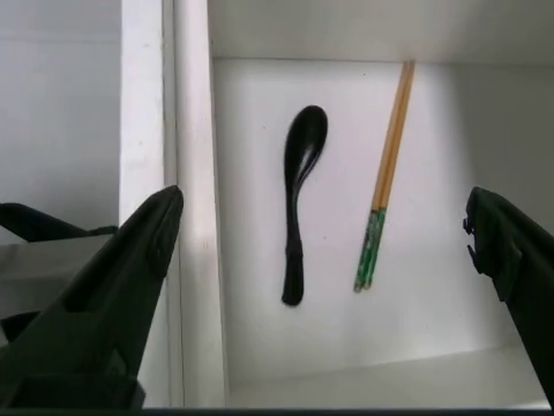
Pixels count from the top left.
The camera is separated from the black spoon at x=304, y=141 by 30.3 centimeters.
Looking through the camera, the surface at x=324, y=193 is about 31.9 centimeters away.
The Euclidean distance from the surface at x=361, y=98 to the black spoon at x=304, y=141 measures 7.9 centimeters.
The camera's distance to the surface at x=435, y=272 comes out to 30.9 centimeters.
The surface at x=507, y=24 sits 29.4 centimeters from the camera.
